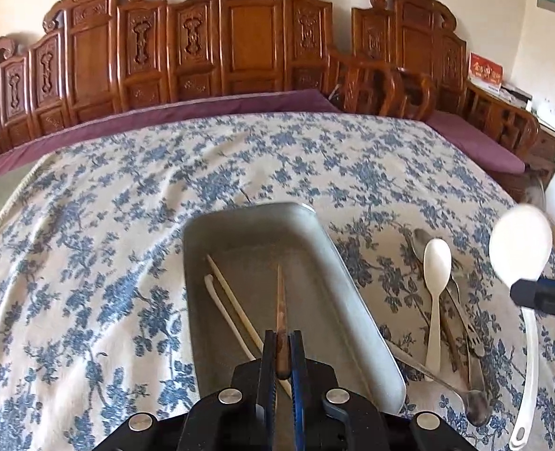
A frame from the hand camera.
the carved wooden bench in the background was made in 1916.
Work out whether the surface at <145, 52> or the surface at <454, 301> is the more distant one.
The surface at <145, 52>
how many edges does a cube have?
a cube has 12 edges.
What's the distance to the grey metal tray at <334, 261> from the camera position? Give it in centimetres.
~23.5cm
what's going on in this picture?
a dark gripper is held over a grey tray with thin utensils in it, with spoons lying beside it on a flowery tablecloth and carved wooden seating behind.
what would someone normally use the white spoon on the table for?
it's normally used for scooping, stirring or eating food.
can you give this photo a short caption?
a robot gripper reaches over a metal tray on a table with a blue floral cloth.
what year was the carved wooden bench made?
the carved wooden bench was made in 1916.
